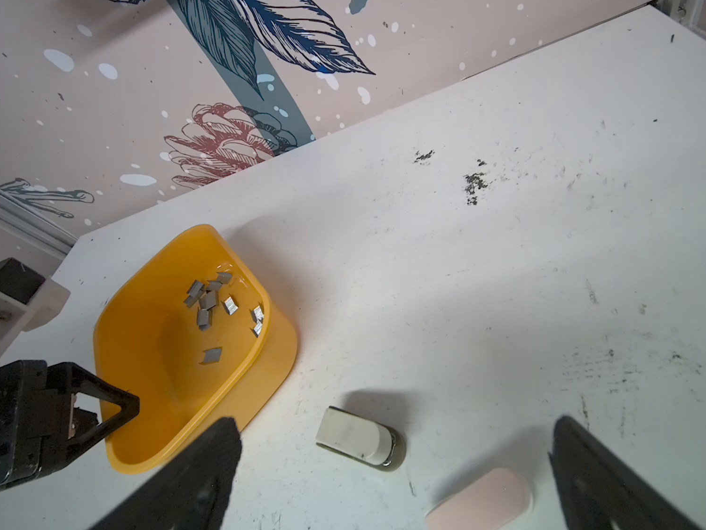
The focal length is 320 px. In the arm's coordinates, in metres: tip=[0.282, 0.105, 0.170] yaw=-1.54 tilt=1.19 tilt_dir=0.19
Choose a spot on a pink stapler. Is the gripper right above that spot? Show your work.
Pink stapler: pixel (480, 501)
Going straight down, the gripper lands at: (472, 479)
Error right in the image ≈ 0.003 m
Error up in the image ≈ -0.010 m
Image right, in the arm's axes = (cos(yaw), sin(yaw)) = (cos(-1.54), sin(-1.54)) = (0.031, -1.000)
Image up, in the arm's axes = (-sin(yaw), cos(yaw)) = (1.000, 0.031)
Move = error right * image right + error up * image up = 0.003 * (0.031, -1.000) + (-0.010) * (1.000, 0.031) = (-0.010, -0.003) m
Goal = tip + move = (0.282, 0.105) + (-0.010, -0.003) = (0.272, 0.102) m
Length of the move = sqrt((-0.010)^2 + (-0.003)^2) = 0.010 m
Lined up (within 0.02 m)? 0.010 < 0.02, so yes
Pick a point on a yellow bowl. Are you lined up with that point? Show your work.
Yellow bowl: pixel (276, 354)
Going straight down, the gripper lands at: (472, 479)
Error right in the image ≈ -0.155 m
Error up in the image ≈ 0.091 m
Image right, in the arm's axes = (cos(yaw), sin(yaw)) = (cos(-1.54), sin(-1.54)) = (0.031, -1.000)
Image up, in the arm's axes = (-sin(yaw), cos(yaw)) = (1.000, 0.031)
Move = error right * image right + error up * image up = -0.155 * (0.031, -1.000) + 0.091 * (1.000, 0.031) = (0.086, 0.158) m
Goal = tip + move = (0.282, 0.105) + (0.086, 0.158) = (0.368, 0.263) m
Length of the move = sqrt(0.086^2 + 0.158^2) = 0.180 m
Lined up (within 0.02 m)? 0.180 >= 0.02, so no
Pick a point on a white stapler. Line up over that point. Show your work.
White stapler: pixel (360, 438)
Going straight down, the gripper lands at: (472, 479)
Error right in the image ≈ -0.071 m
Error up in the image ≈ 0.024 m
Image right, in the arm's axes = (cos(yaw), sin(yaw)) = (cos(-1.54), sin(-1.54)) = (0.031, -1.000)
Image up, in the arm's axes = (-sin(yaw), cos(yaw)) = (1.000, 0.031)
Move = error right * image right + error up * image up = -0.071 * (0.031, -1.000) + 0.024 * (1.000, 0.031) = (0.022, 0.072) m
Goal = tip + move = (0.282, 0.105) + (0.022, 0.072) = (0.304, 0.177) m
Length of the move = sqrt(0.022^2 + 0.072^2) = 0.075 m
Lined up before moving (within 0.02 m)? 0.075 >= 0.02, so no
